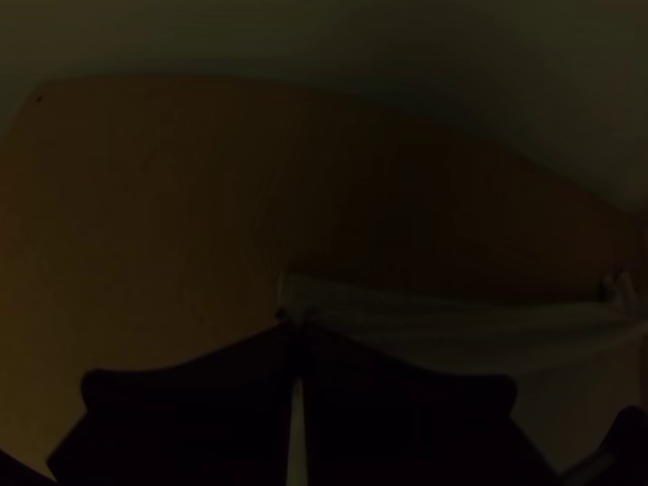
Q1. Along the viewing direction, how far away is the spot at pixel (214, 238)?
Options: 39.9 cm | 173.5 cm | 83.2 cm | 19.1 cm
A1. 19.1 cm

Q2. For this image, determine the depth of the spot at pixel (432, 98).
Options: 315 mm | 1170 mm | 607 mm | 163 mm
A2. 315 mm

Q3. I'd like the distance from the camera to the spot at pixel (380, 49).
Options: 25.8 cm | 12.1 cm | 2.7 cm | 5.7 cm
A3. 25.8 cm

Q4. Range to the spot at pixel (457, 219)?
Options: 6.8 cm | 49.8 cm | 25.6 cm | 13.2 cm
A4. 25.6 cm

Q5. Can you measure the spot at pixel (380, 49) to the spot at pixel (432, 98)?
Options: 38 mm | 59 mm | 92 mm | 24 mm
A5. 92 mm

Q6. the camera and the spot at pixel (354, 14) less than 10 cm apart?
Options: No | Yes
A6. No

